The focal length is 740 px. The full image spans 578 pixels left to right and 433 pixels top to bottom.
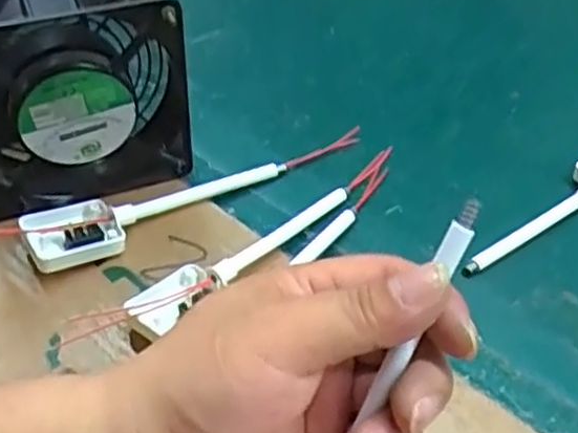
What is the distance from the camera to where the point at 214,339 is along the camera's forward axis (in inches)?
9.67

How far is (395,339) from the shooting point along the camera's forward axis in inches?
9.64

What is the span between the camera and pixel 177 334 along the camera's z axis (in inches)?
10.18

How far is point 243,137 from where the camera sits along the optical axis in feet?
1.59

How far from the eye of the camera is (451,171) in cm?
46.7

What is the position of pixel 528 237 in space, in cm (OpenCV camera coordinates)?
(13.8, 1.2, 42.6)

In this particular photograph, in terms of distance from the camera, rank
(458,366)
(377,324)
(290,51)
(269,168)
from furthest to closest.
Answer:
(290,51) > (269,168) > (458,366) > (377,324)

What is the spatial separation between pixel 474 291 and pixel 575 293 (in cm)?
5.6

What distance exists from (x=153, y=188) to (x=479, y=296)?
0.20 meters

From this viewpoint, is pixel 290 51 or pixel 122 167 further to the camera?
pixel 290 51

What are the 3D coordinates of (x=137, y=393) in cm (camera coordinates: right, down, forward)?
(-5.0, 5.9, 24.6)

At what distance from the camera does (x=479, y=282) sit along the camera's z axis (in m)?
0.40

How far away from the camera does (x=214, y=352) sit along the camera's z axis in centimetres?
24.2

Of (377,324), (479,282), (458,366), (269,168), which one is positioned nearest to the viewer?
(377,324)

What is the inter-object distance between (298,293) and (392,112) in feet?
0.90

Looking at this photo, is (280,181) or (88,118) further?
(280,181)

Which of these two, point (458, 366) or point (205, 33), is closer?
point (458, 366)

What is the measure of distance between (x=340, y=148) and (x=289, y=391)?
0.26m

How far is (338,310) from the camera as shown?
24.2 centimetres

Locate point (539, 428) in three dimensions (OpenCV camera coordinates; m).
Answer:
(0.119, 0.100, 0.349)

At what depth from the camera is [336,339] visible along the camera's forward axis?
0.24 metres

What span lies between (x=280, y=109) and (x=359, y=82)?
0.232 feet

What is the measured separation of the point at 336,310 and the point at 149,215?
20.4 cm
